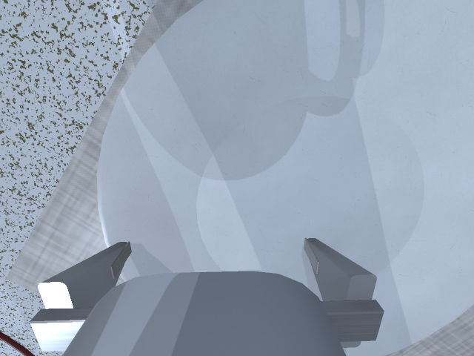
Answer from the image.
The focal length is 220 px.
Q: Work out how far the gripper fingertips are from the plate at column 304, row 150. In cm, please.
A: Close to 7.6 cm.
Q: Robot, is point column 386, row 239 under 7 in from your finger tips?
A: Yes
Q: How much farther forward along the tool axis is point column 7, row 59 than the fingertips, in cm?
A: Roughly 2.4 cm.
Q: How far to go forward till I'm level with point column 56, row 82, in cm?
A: 2.4 cm along the approach axis.
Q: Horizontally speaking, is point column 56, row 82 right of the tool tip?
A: No
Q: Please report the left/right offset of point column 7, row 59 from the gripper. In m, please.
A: Something like 0.112 m left.
